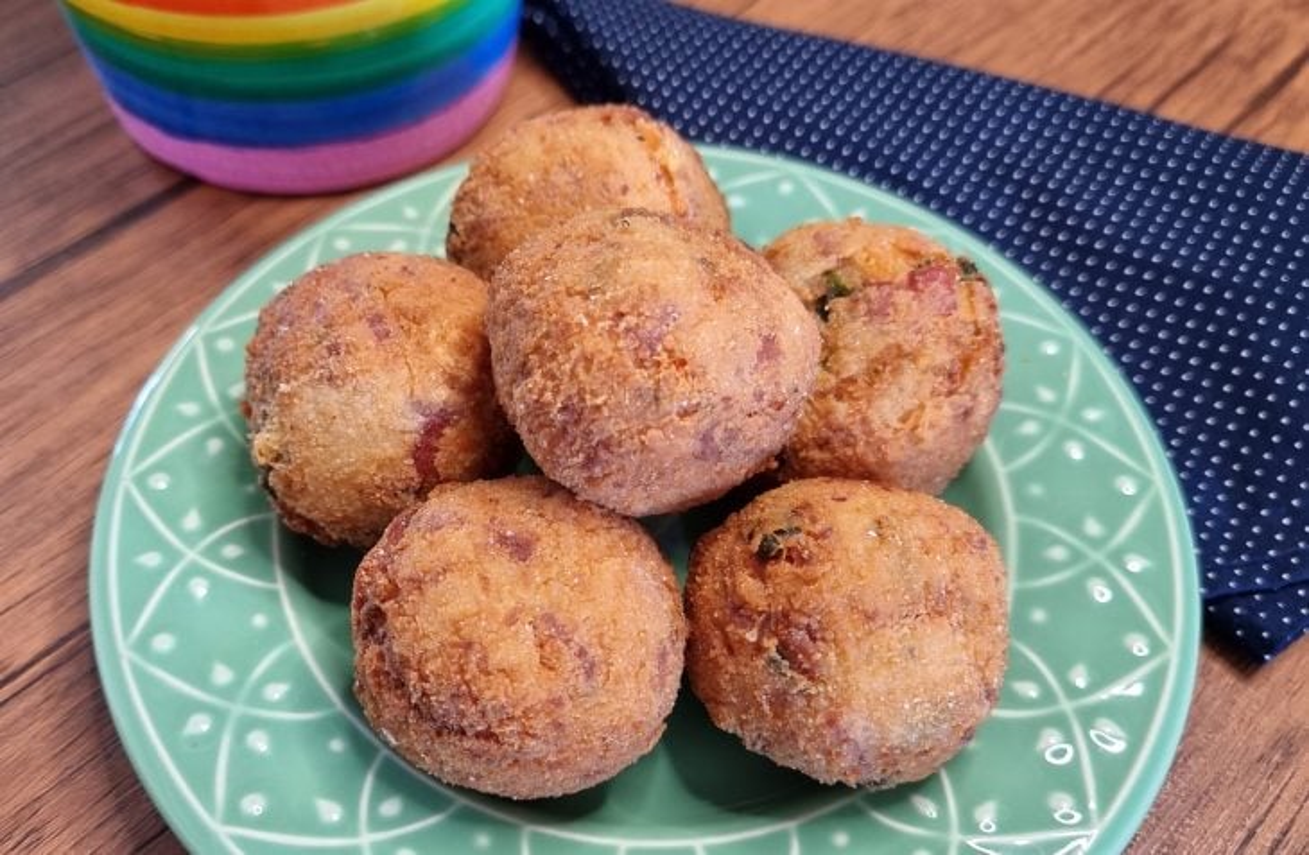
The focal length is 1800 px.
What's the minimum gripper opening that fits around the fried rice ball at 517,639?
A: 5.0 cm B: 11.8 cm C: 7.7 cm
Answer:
A
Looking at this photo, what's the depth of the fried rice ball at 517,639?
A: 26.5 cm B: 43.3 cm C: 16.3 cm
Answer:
A
